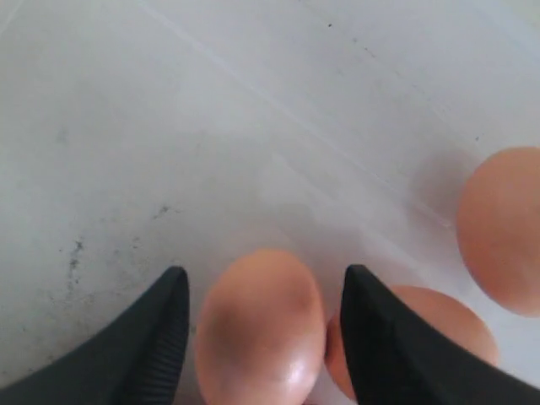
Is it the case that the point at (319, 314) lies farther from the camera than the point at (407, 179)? nope
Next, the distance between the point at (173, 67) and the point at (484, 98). approx 12.4cm
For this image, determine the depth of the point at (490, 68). 16.8cm, roughly.
